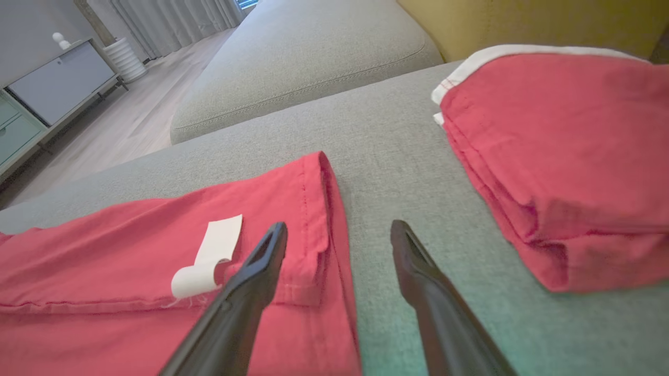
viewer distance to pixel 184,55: 106.5 inches
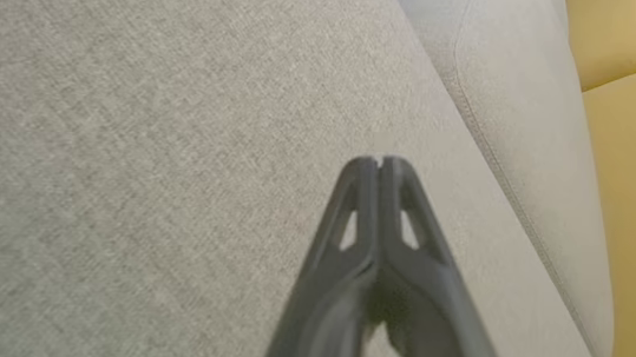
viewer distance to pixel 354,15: 12.4 inches
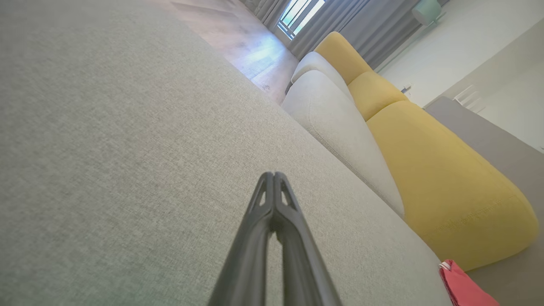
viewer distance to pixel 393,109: 57.1 inches
